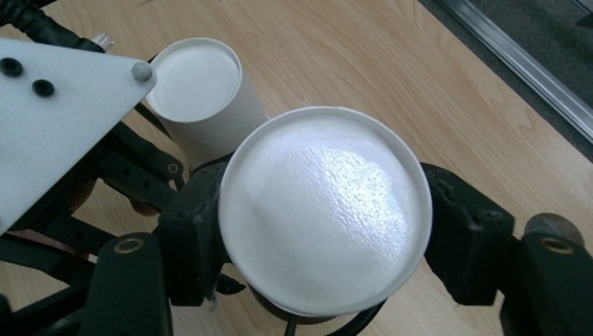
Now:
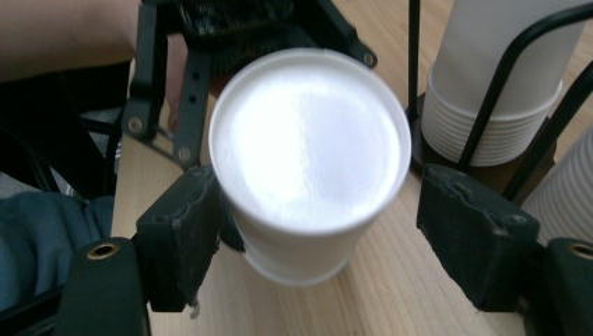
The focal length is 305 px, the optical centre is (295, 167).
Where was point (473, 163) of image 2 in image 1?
hidden
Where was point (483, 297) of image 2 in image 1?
on the gripper
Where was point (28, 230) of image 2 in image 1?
out of view
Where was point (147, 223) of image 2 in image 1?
on the gripper
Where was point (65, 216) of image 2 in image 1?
out of view
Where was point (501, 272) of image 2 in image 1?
on the gripper
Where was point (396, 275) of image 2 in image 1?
hidden
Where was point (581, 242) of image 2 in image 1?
on the gripper
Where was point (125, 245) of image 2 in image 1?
on the gripper
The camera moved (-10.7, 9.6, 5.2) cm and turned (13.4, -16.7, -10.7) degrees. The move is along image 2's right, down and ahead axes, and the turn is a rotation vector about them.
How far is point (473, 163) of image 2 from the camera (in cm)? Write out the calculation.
In image 1: hidden, so can't triangulate
Estimated depth ≈ 21.4 cm
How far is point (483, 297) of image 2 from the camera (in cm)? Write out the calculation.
In image 1: it moves with the camera, so can't triangulate
Estimated depth ≈ 7.0 cm
